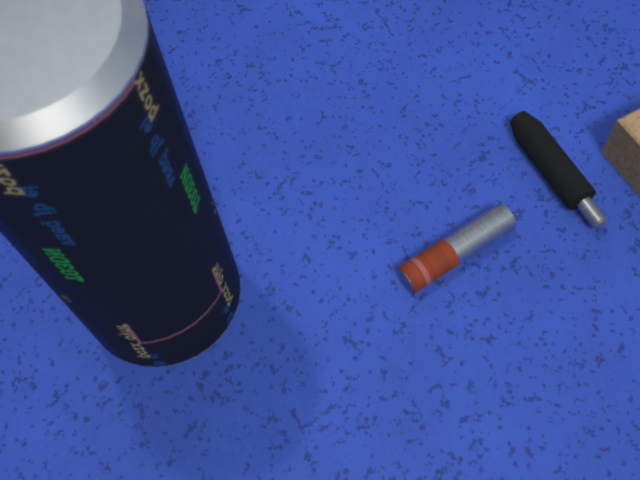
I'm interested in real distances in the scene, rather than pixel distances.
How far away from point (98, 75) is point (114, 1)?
0.059 feet

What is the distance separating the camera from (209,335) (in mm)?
250

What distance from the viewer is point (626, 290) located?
262 millimetres

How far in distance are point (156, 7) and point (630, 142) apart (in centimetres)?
20.0

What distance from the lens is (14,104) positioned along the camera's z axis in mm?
143

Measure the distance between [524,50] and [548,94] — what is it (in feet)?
0.076

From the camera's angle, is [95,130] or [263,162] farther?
[263,162]

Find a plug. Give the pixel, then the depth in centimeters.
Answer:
[556,167], 27.4 centimeters

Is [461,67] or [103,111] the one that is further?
[461,67]

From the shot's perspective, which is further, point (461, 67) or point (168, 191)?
point (461, 67)

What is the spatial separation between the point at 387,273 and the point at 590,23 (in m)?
0.140

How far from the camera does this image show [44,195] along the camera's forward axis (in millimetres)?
157

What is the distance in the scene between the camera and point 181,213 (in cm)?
19.3

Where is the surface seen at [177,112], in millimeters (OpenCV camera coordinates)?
(-33, -29, 179)

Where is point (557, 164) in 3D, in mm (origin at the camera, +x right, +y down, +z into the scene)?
(84, -27, 274)

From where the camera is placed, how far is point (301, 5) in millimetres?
329

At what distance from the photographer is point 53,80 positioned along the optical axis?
14.5cm

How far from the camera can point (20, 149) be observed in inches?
5.64
